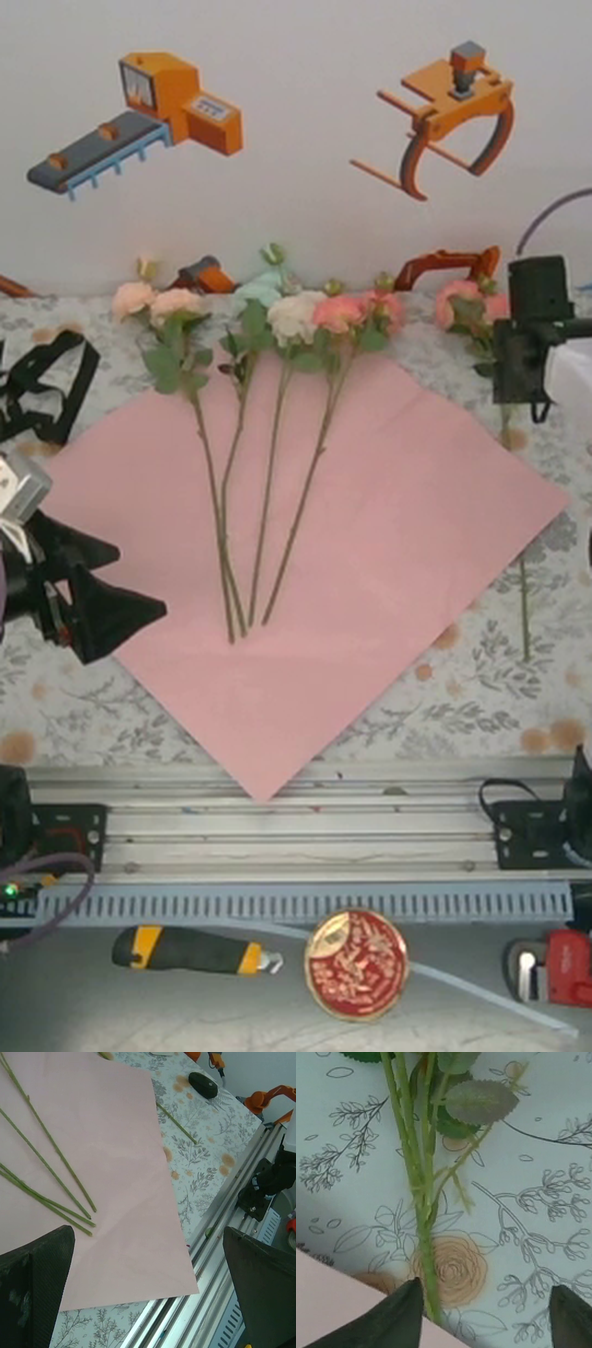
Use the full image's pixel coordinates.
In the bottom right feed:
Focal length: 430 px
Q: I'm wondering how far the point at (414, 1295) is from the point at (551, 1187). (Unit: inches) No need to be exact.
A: 4 in
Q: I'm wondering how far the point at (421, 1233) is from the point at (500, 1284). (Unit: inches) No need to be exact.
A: 2 in
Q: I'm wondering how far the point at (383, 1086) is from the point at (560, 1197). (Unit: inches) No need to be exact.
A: 4 in
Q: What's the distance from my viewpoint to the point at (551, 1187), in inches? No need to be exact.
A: 8 in
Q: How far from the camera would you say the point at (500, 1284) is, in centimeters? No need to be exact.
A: 22 cm
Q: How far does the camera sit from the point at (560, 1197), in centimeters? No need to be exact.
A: 22 cm
